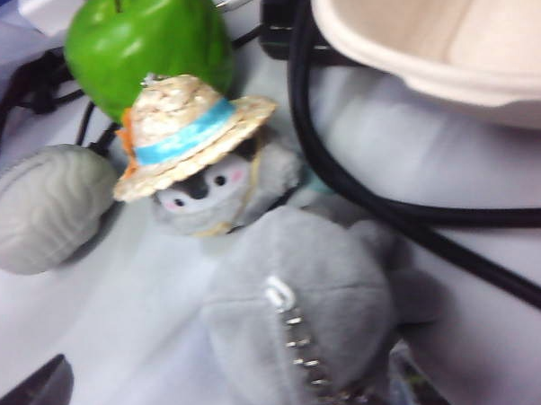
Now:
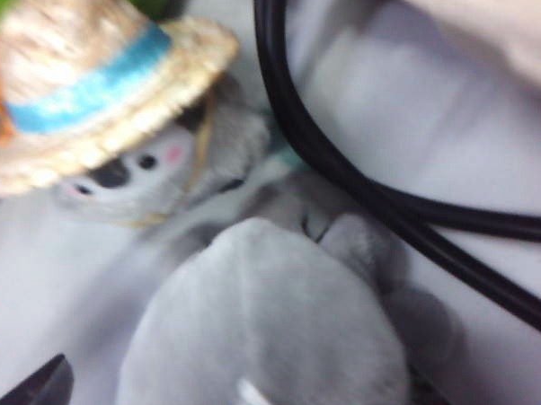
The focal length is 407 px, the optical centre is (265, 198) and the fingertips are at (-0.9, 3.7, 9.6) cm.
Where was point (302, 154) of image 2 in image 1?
[325, 181]
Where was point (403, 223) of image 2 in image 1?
[402, 222]
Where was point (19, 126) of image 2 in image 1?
[143, 162]
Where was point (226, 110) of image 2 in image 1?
[270, 148]
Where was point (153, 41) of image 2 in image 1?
[224, 106]
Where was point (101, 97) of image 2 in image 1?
[194, 137]
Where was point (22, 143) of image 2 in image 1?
[143, 172]
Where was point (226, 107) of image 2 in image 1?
[270, 146]
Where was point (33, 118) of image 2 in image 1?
[153, 155]
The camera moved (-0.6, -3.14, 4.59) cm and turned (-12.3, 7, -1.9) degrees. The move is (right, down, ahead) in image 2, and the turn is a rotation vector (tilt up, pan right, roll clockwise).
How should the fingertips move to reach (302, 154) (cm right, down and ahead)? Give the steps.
In image 1: (325, 181)
Lens distortion: small
Without the rotation = (325, 181) rotated by (12.3, -7, 1.9) degrees = (278, 93)
Disparity in y = 93 - 154 = -61 px
Pixels from centre = 93 - 198 = -105 px
Depth = (focal length * move down - pixels from centre * move ahead) / disparity = (407 * (-3.14) - (-105) * 4.59) / (-61) = (-1277.98 - (-481.95)) / (-61) = -796.03 / (-61) = 13.0 cm
Right of the camera = (x - centre x) * depth / focal length = (302 - 265) * 13.0 / 407 = 1.2 cm
Down from the camera = (y - centre y) * depth / focal length = (154 - 198) * 13.0 / 407 = -1.4 cm
From the fingertips = (right, down, depth) - fingertips = (1.2, -1.4, 13.0) - (-0.9, 3.7, 9.6) = (2.1, -5.1, 3.4) cm
Between the fingers? no
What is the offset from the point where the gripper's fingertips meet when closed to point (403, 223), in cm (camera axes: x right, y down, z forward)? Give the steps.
In image 1: (402, 222)
Lens distortion: small
Without the rotation = (402, 222) rotated by (12.3, -7, 1.9) degrees = (350, 138)
Disparity in y = 138 - 223 = -85 px
Pixels from centre = 138 - 198 = -60 px
Depth = (focal length * move down - pixels from centre * move ahead) / disparity = (407 * (-3.14) - (-60) * 4.59) / (-85) = (-1277.98 - (-275.4)) / (-85) = -1002.58 / (-85) = 11.8 cm
Right of the camera = (x - centre x) * depth / focal length = (403 - 265) * 11.8 / 407 = 4.0 cm
Down from the camera = (y - centre y) * depth / focal length = (223 - 198) * 11.8 / 407 = 0.7 cm
From the fingertips = (right, down, depth) - fingertips = (4.0, 0.7, 11.8) - (-0.9, 3.7, 9.6) = (4.9, -3.0, 2.2) cm
Between the fingers? no
